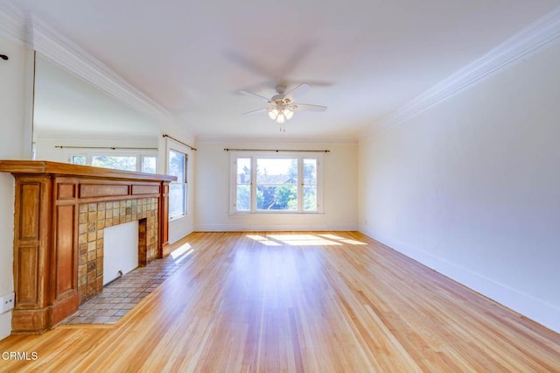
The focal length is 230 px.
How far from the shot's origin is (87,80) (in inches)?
98.0

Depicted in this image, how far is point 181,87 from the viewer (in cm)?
314

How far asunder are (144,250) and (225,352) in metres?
2.39

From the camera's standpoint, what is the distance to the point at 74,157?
231cm

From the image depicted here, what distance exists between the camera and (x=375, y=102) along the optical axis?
365 cm

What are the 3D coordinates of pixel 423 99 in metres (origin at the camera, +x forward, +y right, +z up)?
(3.38, 2.10, 1.27)

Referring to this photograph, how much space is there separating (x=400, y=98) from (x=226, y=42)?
269cm

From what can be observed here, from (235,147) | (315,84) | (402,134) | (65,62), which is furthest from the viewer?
(235,147)

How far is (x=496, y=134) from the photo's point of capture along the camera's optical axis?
2406mm

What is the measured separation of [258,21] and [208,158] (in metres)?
4.42

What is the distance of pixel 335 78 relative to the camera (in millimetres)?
2824

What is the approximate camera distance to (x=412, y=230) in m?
3.82

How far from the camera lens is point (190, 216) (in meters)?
5.65

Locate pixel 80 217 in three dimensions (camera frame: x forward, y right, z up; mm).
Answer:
(2217, -1906, -297)

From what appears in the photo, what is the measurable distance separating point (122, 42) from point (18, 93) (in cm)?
92

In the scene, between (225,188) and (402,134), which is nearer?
(402,134)

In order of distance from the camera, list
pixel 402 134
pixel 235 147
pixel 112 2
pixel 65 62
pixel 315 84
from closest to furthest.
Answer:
pixel 112 2, pixel 65 62, pixel 315 84, pixel 402 134, pixel 235 147

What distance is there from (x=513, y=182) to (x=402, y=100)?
1898mm

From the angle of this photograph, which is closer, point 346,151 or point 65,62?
point 65,62

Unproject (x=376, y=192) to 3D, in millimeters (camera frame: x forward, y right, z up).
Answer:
(5121, 2138, -126)

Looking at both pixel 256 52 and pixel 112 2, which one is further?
pixel 256 52

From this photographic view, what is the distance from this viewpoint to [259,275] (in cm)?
304

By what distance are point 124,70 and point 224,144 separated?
3280 millimetres
